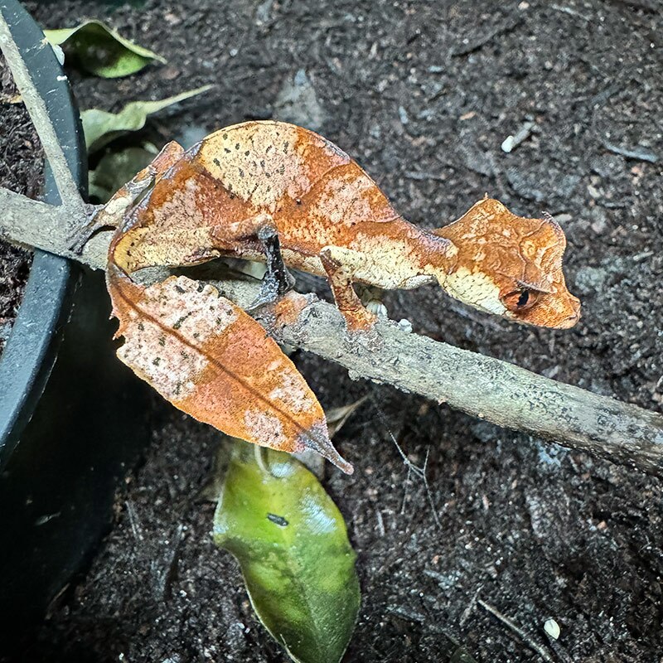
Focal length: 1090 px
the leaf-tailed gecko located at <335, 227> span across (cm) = 2
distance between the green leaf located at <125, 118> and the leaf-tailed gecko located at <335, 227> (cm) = 5
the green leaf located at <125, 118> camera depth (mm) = 162
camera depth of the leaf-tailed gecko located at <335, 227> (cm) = 12
